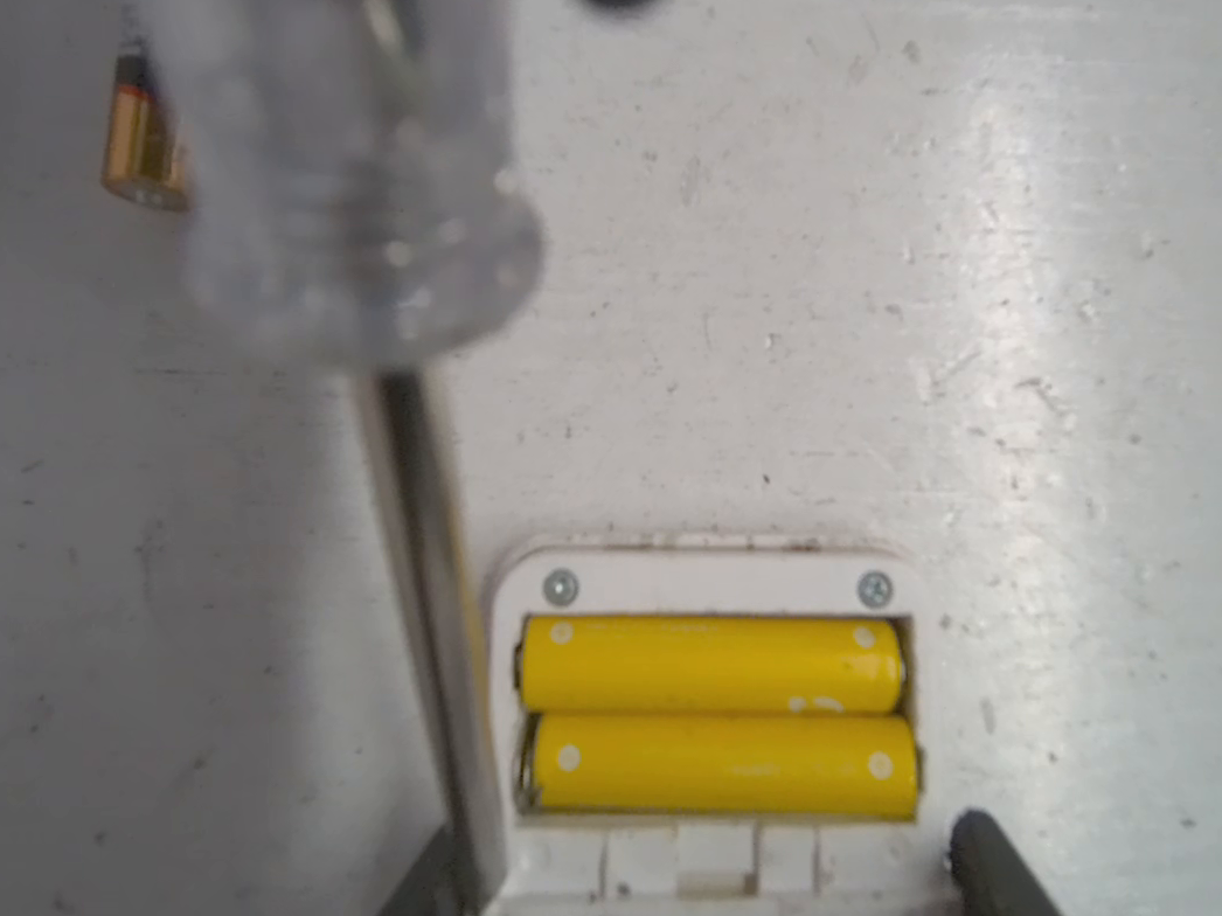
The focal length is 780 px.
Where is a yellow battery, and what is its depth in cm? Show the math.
Location: (594, 661)
Opposite edges: (520, 663), (903, 665)
Size in the image = sqrt((903 - 520)^2 + (665 - 663)^2) = 383 px
Real size: about 4.2 cm
Distance from the camera = focal length * real size / size in the image = 780 * 4.2 / 383 = 8.6 cm
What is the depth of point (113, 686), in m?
0.097
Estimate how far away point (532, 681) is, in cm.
8.5
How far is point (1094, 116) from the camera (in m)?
0.112
